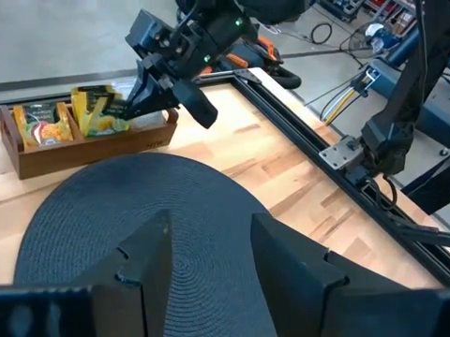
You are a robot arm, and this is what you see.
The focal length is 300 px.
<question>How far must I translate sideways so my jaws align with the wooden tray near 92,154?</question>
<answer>14.7 cm left</answer>
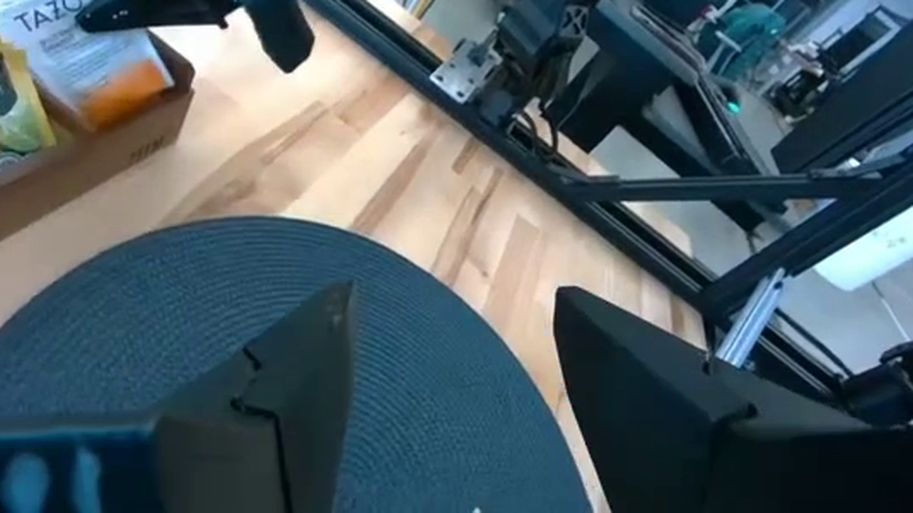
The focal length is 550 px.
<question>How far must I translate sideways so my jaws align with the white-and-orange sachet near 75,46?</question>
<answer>20.5 cm left</answer>
